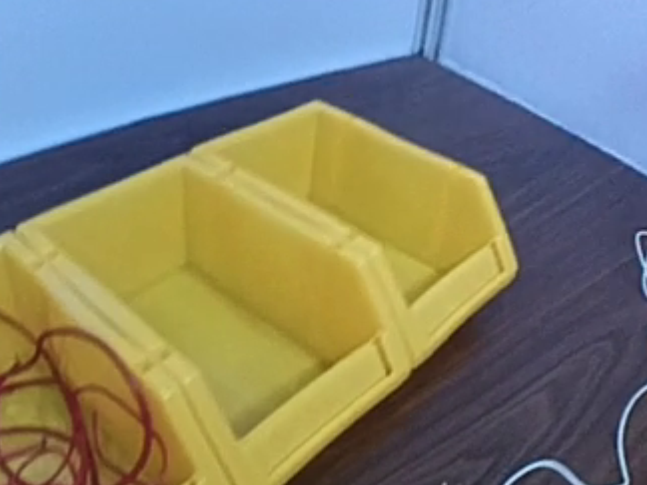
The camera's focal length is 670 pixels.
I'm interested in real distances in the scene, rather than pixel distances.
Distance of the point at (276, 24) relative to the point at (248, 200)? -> About 37.8 centimeters, straight-line.
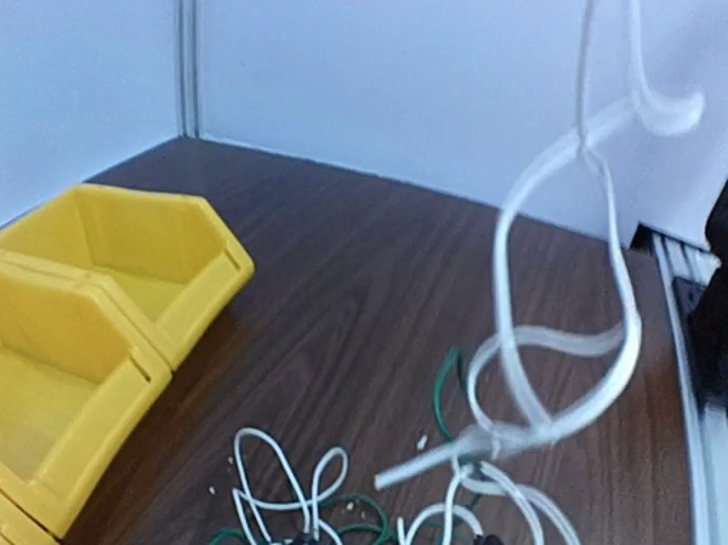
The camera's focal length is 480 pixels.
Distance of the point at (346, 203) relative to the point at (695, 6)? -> About 47.2 centimeters, straight-line.
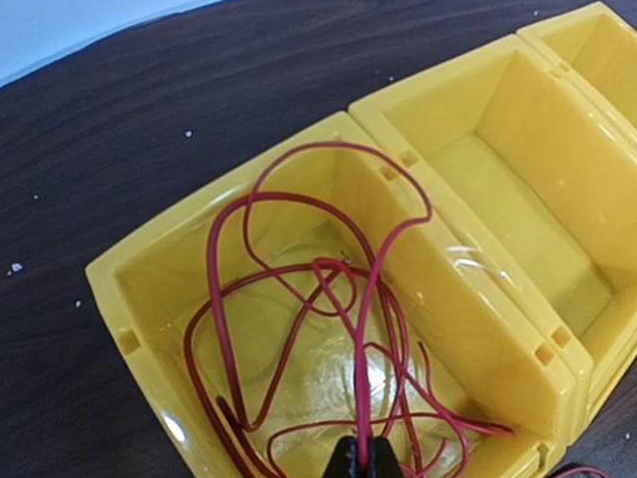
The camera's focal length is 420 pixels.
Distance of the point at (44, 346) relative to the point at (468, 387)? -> About 22.7 centimeters, straight-line.
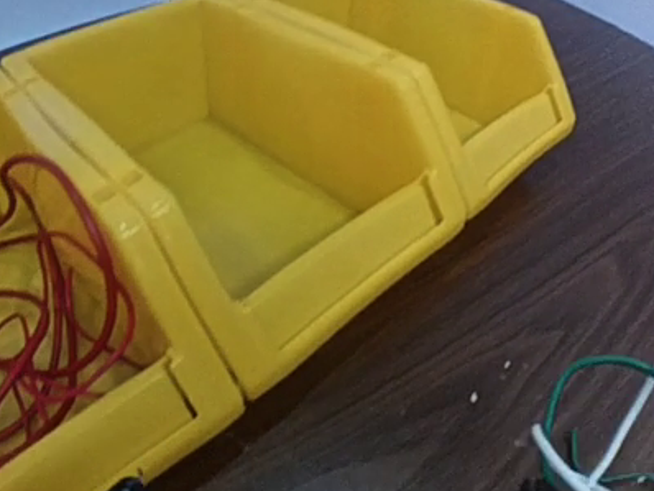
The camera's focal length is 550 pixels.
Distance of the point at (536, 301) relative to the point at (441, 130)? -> About 8.8 centimeters, straight-line.
